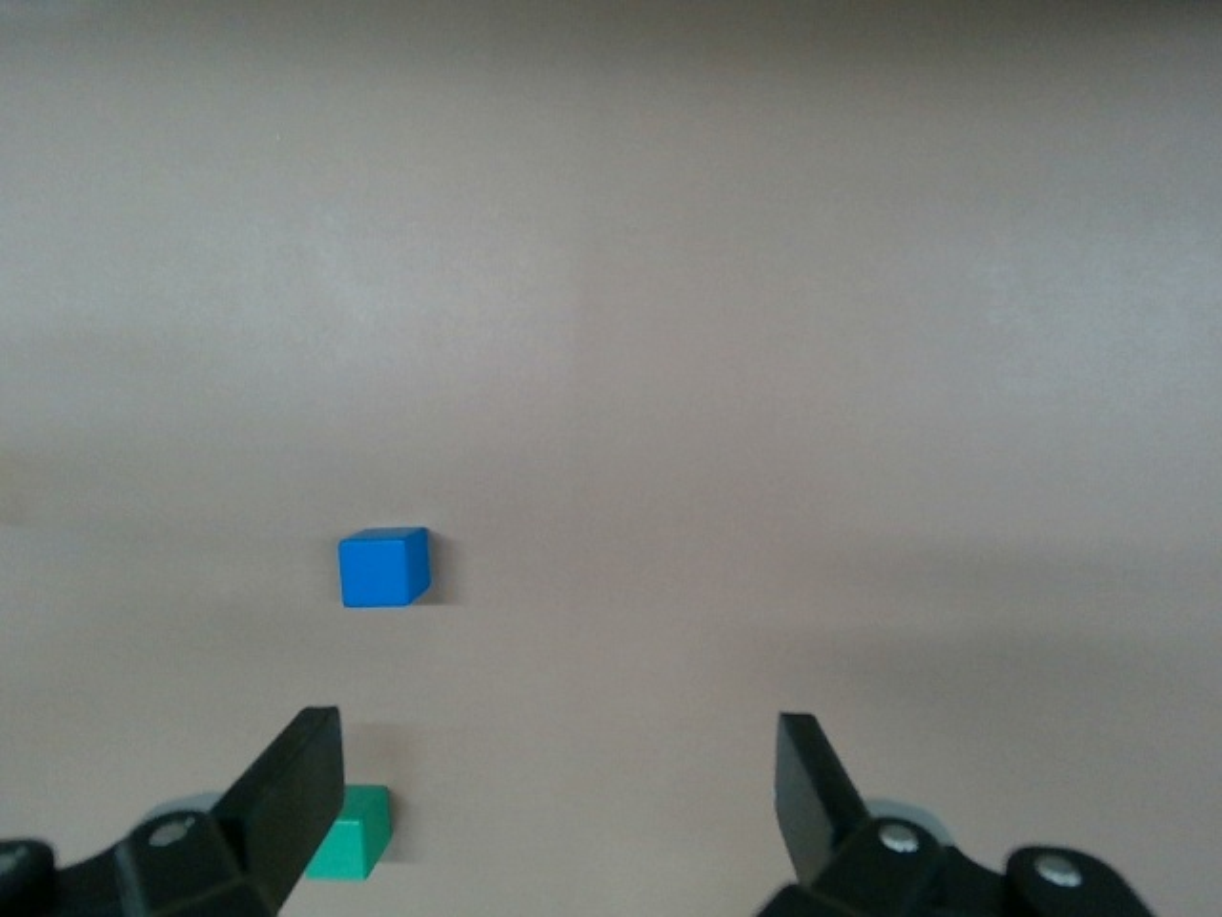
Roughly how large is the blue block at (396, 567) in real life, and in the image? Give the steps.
Physical size ≈ 6.3 cm
Opposite edges: (341, 571), (429, 565)
Size in the image = √((429 - 341)² + (571 - 565)²) = 88 px
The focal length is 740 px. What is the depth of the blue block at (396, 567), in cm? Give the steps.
Depth = focal length × physical size / size in the image = 740 × 6.3 / 88 = 53.0 cm
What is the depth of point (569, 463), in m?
0.555
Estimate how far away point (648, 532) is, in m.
0.555
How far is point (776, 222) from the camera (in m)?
0.526
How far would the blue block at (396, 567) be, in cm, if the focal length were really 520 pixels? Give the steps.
Depth = focal length × physical size / size in the image = 520 × 6.3 / 88 = 37.2 cm
